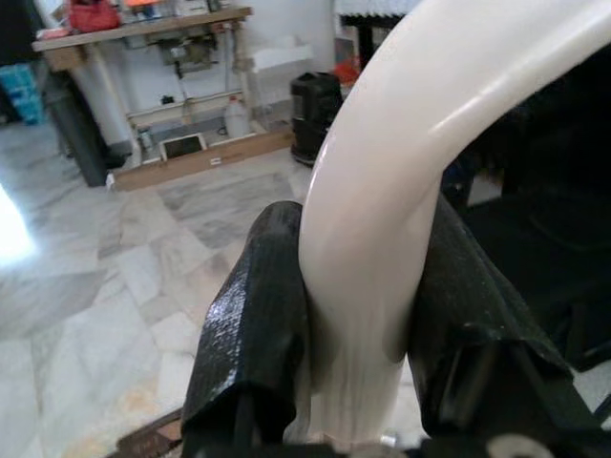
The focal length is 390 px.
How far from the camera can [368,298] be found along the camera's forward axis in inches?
2.41

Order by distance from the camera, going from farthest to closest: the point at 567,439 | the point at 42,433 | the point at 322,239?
the point at 42,433 > the point at 567,439 > the point at 322,239

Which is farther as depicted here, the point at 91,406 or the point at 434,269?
the point at 91,406

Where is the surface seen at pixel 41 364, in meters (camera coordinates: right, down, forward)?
(-0.732, 0.388, 1.068)

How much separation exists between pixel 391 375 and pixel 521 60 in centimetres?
6.2

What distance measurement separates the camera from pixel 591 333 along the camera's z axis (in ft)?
2.801

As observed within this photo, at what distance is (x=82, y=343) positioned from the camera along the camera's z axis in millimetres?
1113

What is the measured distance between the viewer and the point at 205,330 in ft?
0.202

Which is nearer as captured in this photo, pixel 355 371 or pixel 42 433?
pixel 355 371

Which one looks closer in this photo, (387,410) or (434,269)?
(434,269)

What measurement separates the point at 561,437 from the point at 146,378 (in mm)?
1079

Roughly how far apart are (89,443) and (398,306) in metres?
1.064

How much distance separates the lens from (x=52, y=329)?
46.33 inches

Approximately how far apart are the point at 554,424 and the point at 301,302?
44mm

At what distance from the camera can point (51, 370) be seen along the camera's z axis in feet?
3.430

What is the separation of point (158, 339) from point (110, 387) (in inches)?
6.48

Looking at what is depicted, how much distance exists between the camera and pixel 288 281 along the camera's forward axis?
64 millimetres

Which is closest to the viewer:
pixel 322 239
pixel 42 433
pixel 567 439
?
pixel 322 239

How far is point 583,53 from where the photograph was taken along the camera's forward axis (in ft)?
0.210

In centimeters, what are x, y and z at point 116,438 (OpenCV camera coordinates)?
(-42.6, 48.3, 86.9)

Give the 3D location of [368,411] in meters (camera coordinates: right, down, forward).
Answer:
(0.014, 0.041, 0.085)

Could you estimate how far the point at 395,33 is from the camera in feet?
0.230
